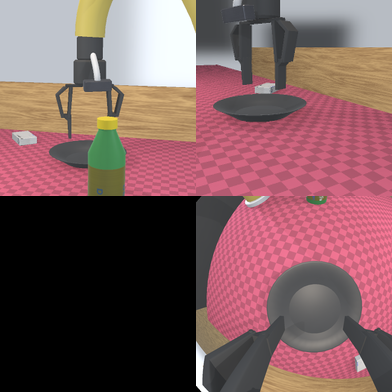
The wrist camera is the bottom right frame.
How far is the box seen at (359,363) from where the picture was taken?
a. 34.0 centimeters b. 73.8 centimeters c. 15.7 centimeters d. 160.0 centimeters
c.
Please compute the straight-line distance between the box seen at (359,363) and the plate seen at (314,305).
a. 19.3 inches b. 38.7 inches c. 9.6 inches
c.
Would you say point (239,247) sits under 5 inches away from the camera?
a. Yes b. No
b.
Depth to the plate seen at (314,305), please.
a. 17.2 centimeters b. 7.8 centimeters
a.
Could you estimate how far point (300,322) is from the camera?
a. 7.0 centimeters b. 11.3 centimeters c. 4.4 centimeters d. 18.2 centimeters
d.
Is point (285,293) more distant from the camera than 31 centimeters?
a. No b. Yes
a.
